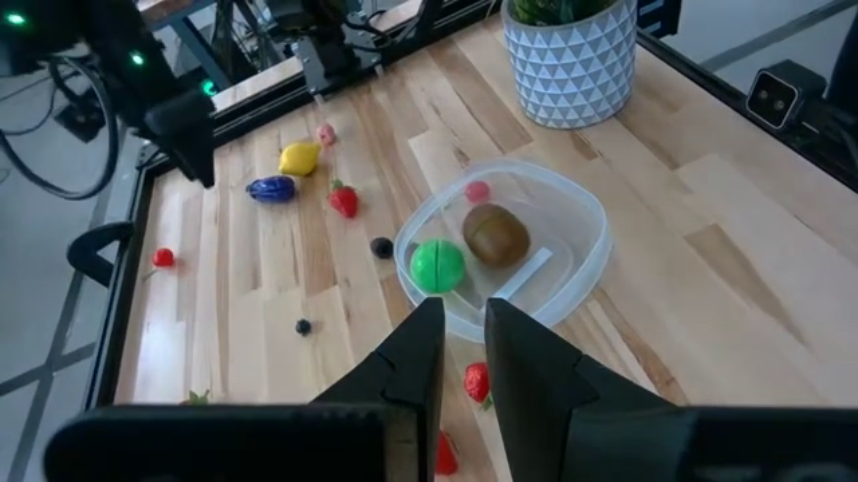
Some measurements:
Can you tell me whether the strawberry at pixel (343, 196) is more than 19 cm from the gripper's fingertips in a straight line?
Yes.
From the green ball at pixel (439, 259), in which camera directions and by how much does the strawberry at pixel (343, 196) lie? Left/right, up/down, forward/back please.
10.8 cm left; 6.9 cm up; 12.5 cm forward.
